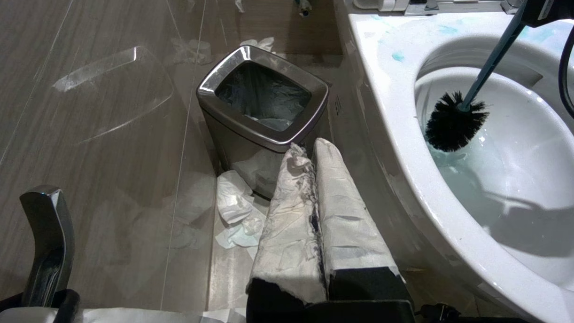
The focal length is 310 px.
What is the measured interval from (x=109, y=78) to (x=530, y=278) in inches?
20.00

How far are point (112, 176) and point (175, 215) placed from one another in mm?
207

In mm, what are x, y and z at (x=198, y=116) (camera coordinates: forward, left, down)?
(697, 202, -102)

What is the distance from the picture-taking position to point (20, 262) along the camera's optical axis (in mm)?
212

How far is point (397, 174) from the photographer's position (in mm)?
406

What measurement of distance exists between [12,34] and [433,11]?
546 mm

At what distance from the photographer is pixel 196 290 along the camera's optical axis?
61.5 centimetres

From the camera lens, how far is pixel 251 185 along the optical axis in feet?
2.655

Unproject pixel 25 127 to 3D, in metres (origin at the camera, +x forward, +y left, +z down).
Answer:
(0.224, 0.195, -0.026)

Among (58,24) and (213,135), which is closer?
(58,24)

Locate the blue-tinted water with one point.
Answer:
(457, 175)

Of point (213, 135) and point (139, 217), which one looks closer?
point (139, 217)

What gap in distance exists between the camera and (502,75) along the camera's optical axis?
537 mm

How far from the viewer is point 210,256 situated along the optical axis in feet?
2.429

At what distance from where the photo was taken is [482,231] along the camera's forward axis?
1.127 ft

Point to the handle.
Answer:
(492, 56)

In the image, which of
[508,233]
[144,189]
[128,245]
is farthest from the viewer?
[508,233]

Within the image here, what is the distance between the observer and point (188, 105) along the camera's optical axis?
0.625 metres

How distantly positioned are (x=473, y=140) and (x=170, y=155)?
22.66 inches
